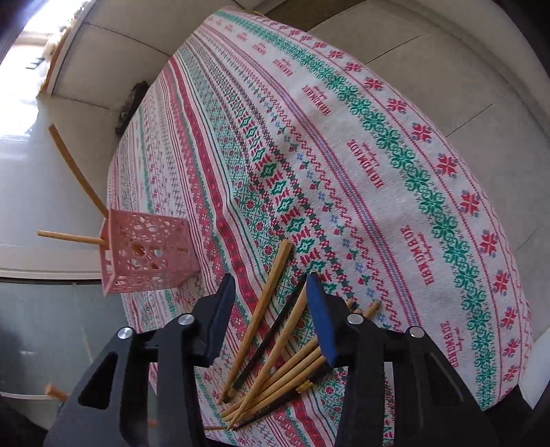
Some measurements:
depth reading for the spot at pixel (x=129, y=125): 43.9 cm
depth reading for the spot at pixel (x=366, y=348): 6.0 cm
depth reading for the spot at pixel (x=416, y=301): 10.3 cm
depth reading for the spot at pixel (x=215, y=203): 21.1 cm
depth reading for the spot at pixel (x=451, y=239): 9.3 cm
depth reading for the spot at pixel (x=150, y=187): 31.2 cm
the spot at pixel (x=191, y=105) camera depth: 26.0 cm
